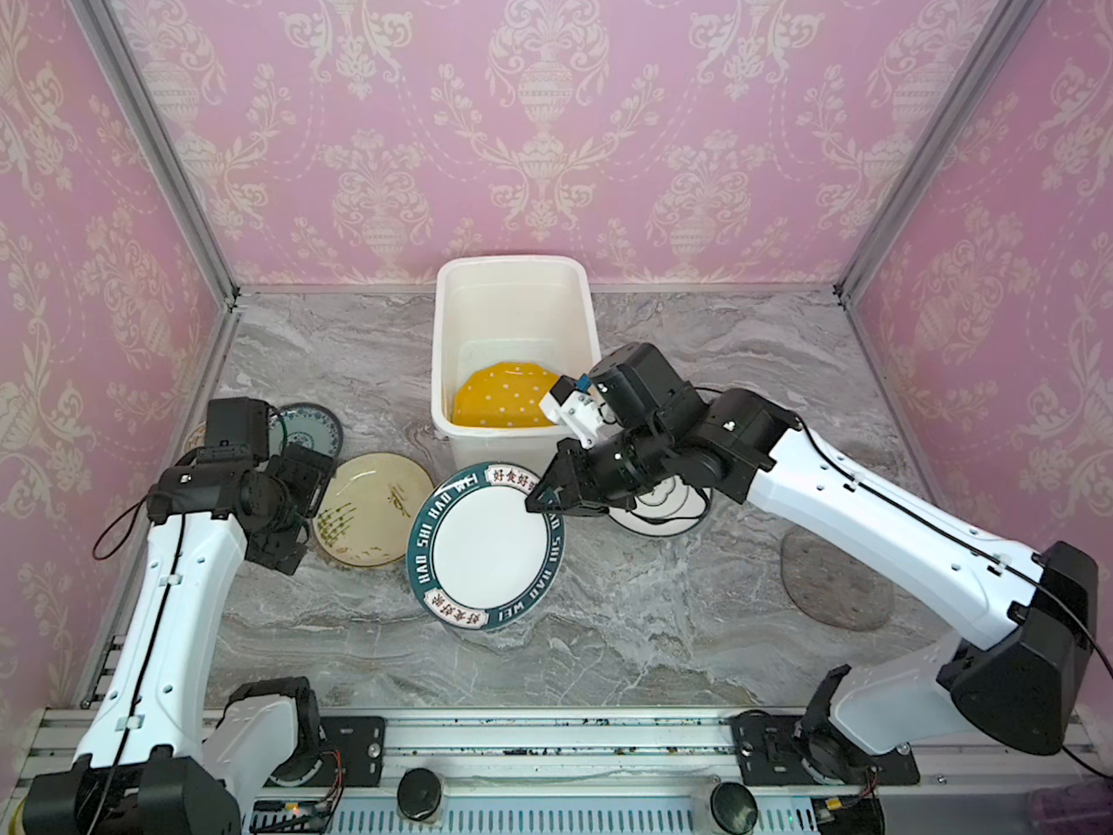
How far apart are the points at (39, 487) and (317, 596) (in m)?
0.362
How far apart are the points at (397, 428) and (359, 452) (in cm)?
7.1
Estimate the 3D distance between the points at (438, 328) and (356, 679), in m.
0.469
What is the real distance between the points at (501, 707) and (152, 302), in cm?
79.6
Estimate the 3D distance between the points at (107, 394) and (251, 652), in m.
0.412
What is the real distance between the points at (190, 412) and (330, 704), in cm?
57.0
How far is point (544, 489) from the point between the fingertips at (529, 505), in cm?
3.0
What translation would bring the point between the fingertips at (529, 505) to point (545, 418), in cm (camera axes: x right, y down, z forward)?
1.7, -9.5, -0.6
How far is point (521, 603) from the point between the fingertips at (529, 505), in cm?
10.5
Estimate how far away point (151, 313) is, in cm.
102.8
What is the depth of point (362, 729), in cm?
76.6
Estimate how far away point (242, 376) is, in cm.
111.3
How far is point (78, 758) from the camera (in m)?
0.397
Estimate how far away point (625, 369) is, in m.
0.569
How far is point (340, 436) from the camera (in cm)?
102.0
